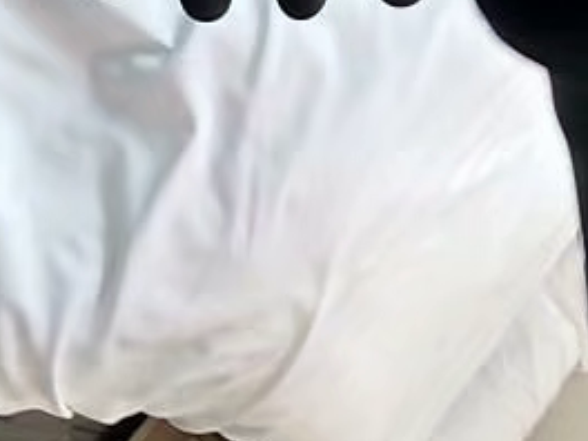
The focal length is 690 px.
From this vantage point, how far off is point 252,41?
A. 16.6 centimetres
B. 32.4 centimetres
B
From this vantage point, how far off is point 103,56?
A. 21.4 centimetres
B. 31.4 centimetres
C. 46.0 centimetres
B
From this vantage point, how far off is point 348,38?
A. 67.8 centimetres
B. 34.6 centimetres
B
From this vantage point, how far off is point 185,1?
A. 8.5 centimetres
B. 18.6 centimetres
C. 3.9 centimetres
B
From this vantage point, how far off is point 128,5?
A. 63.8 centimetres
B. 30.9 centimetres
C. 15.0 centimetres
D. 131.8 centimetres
B
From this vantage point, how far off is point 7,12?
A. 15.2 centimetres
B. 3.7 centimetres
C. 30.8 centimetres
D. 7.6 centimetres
C
